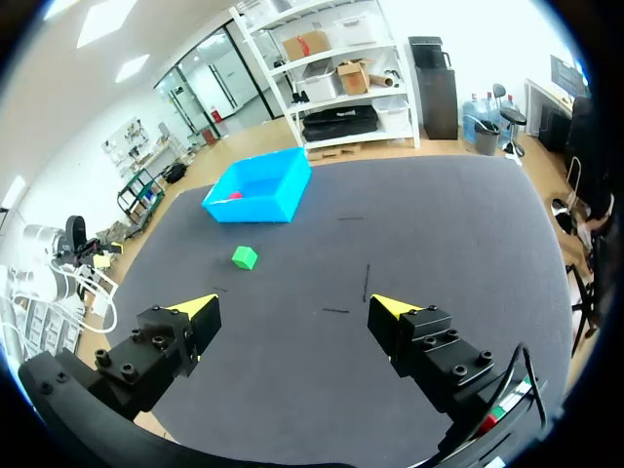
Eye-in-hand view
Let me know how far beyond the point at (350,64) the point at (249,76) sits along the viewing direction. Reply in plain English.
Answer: The front-to-back separation from the point at (350,64) back to the point at (249,76) is 182 centimetres.
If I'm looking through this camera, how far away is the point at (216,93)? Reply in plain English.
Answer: The point at (216,93) is at a depth of 335 centimetres.
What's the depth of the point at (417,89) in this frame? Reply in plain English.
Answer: The camera's distance to the point at (417,89) comes out to 136 centimetres.
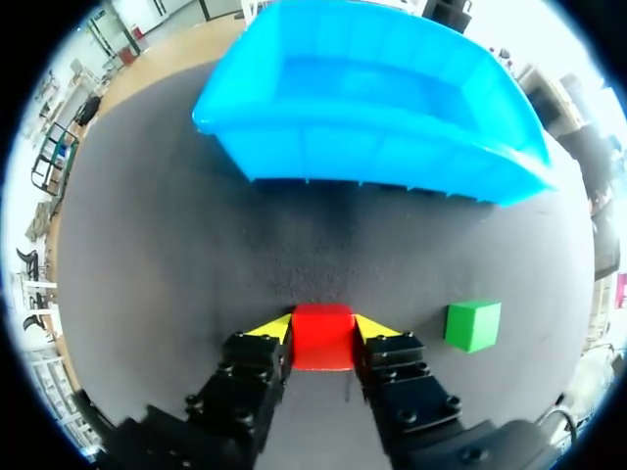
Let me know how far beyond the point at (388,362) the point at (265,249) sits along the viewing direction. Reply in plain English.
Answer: The front-to-back separation from the point at (388,362) back to the point at (265,249) is 6 centimetres.
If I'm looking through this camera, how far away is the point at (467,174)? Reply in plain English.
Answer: The point at (467,174) is at a depth of 10 centimetres.
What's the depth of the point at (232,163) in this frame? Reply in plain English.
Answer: The camera's distance to the point at (232,163) comes out to 13 centimetres.
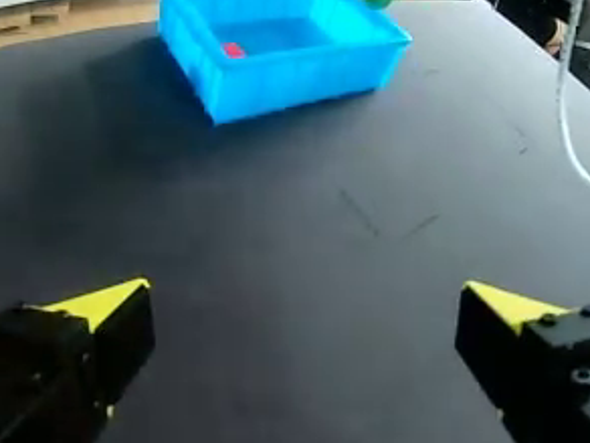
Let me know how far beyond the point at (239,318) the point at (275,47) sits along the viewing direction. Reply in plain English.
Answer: The front-to-back separation from the point at (239,318) back to the point at (275,47) is 18 centimetres.
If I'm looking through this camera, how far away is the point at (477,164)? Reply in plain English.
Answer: The point at (477,164) is at a depth of 43 centimetres.
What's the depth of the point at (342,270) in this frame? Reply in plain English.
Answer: The camera's distance to the point at (342,270) comes out to 31 centimetres.
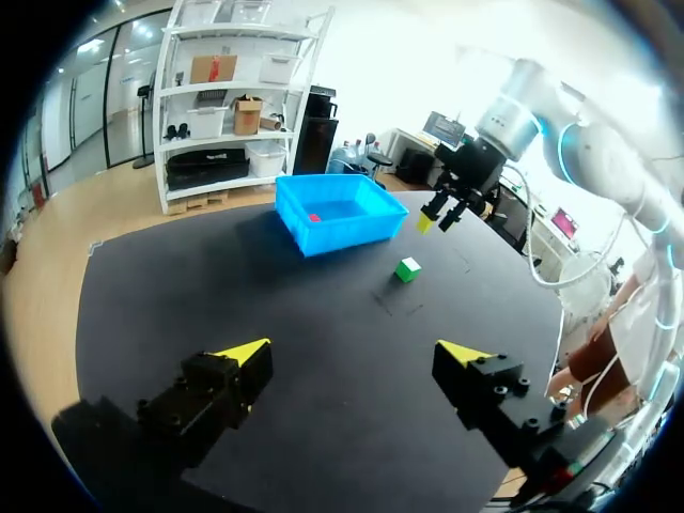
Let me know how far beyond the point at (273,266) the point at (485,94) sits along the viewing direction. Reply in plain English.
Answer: The front-to-back separation from the point at (273,266) back to the point at (485,94) is 176 centimetres.
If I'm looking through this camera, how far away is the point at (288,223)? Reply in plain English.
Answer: The point at (288,223) is at a depth of 40 centimetres.
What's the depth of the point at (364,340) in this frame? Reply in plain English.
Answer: The camera's distance to the point at (364,340) comes out to 29 centimetres.
